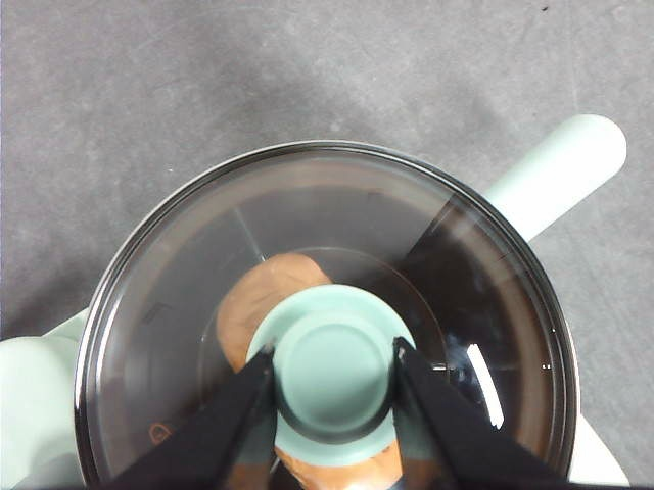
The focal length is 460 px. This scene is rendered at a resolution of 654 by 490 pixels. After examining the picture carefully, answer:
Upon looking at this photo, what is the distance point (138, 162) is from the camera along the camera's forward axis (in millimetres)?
316

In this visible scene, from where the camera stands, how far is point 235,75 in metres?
0.332

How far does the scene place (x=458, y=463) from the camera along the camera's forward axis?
72 millimetres

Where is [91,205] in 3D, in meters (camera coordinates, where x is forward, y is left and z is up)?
(0.309, 0.161, 0.026)

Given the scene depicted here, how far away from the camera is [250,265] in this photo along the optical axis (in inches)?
7.42

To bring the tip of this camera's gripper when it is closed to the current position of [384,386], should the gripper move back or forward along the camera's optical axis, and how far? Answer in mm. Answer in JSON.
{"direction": "back", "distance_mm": 17}

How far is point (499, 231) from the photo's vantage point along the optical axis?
0.165m

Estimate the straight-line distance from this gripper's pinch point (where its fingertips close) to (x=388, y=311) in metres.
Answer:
0.018

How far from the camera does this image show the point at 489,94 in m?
0.332

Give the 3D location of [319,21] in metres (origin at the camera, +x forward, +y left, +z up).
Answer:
(0.343, 0.011, 0.165)

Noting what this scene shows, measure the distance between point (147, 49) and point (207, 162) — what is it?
0.099m

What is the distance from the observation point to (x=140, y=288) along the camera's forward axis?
0.158 meters

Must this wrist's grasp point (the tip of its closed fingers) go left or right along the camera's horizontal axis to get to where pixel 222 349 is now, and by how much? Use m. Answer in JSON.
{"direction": "left", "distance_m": 0.044}

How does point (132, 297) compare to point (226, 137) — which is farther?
point (226, 137)

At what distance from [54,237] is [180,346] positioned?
0.189m

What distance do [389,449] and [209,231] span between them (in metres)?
0.100

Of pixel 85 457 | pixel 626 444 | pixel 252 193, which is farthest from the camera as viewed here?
pixel 626 444

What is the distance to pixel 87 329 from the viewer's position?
15.0cm

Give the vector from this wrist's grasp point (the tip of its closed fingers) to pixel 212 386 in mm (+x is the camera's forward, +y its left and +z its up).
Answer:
(50, 47, -23)

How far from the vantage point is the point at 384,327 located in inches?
4.68

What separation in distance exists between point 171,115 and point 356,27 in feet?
0.487

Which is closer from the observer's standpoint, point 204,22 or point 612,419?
point 612,419

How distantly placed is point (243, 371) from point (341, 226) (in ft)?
0.332

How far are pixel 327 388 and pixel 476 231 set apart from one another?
0.318ft

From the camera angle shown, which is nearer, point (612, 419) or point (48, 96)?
point (612, 419)

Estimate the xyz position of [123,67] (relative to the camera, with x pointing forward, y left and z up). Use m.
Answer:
(0.332, 0.150, 0.126)

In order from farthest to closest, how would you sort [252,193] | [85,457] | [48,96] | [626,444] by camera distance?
[48,96] → [626,444] → [252,193] → [85,457]
